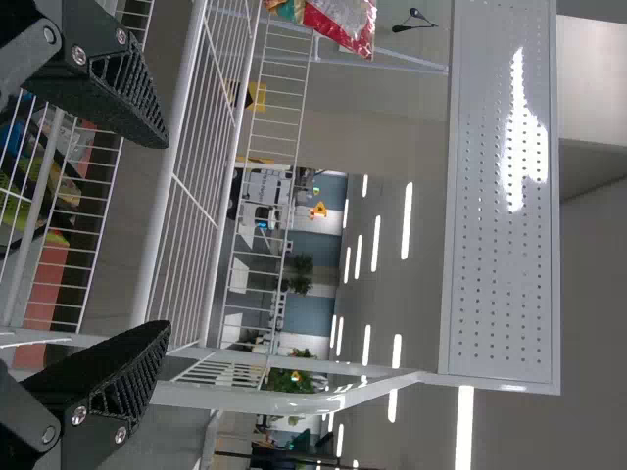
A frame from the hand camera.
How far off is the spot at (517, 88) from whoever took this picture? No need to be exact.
Roughly 66 centimetres.
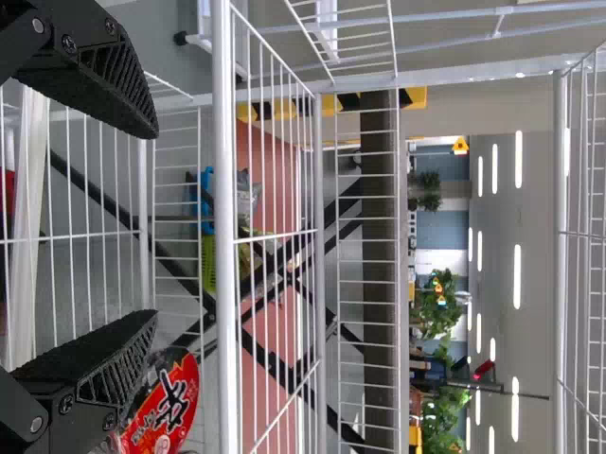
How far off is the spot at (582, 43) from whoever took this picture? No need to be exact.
Roughly 122 centimetres.
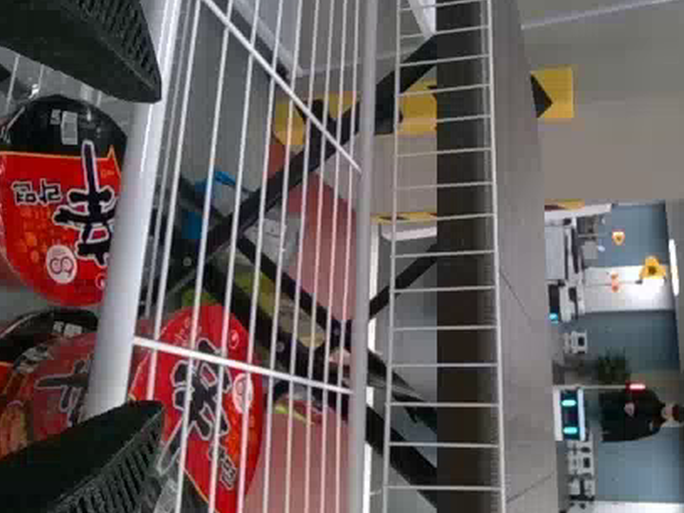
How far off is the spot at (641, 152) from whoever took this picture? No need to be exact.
Roughly 176 centimetres.
